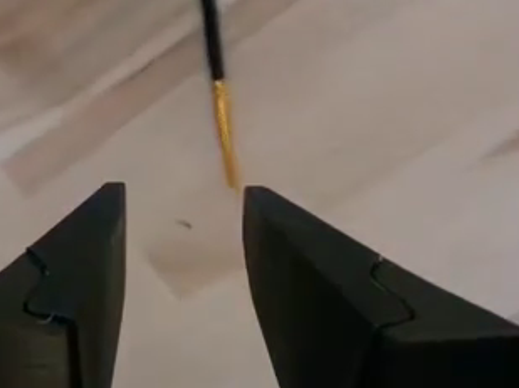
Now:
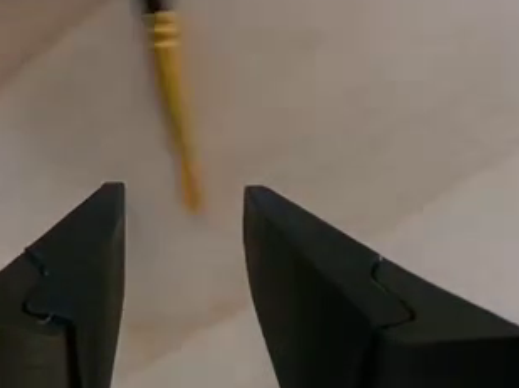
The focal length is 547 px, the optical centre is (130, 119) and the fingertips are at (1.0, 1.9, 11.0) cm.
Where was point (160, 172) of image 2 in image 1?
[213, 166]
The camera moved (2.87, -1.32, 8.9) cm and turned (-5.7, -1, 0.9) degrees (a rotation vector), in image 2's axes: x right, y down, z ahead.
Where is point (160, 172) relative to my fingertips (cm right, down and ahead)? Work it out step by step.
Match in image 1: (213, 166)
Lens distortion: small
Without the rotation = (213, 166) rotated by (5.7, 1, -0.9) degrees = (223, 110)
Disparity in x = 223 - 160 = 63 px
Pixels from centre = 223 - 130 = 93 px
Depth = (focal length * move right - pixels from centre * move ahead) / disparity = (547 * 2.87 - 93 * 8.9) / 63 = (1569.89 - 827.7) / 63 = 742.19 / 63 = 11.8 cm
Right of the camera = (x - centre x) * depth / focal length = (160 - 130) * 11.8 / 547 = 0.6 cm
Down from the camera = (y - centre y) * depth / focal length = (172 - 119) * 11.8 / 547 = 1.1 cm
Offset = (right, down, depth) - fingertips = (0.6, 1.1, 11.8) - (1.0, 1.9, 11.0) = (-0.4, -0.8, 0.8) cm
Between the fingers? maybe
